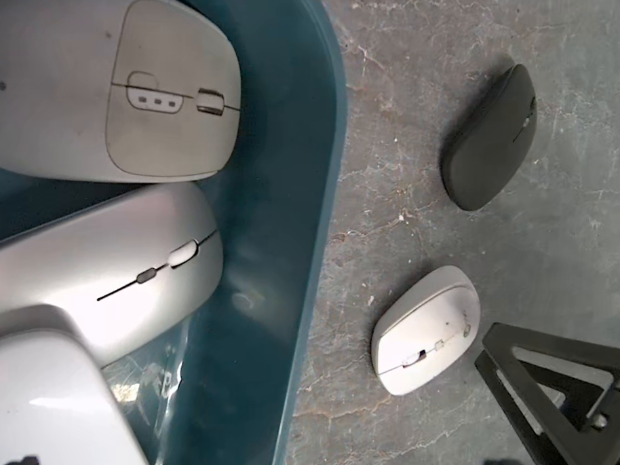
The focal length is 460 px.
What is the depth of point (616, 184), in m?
0.497
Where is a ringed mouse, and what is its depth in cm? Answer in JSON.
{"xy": [81, 77], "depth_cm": 14.2}
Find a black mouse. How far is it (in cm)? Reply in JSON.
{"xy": [488, 138], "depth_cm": 30.7}
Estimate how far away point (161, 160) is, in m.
0.166
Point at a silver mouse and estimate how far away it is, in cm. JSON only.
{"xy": [81, 274], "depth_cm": 16.1}
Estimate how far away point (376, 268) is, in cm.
29.3
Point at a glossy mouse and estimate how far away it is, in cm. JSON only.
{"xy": [30, 423], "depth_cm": 15.7}
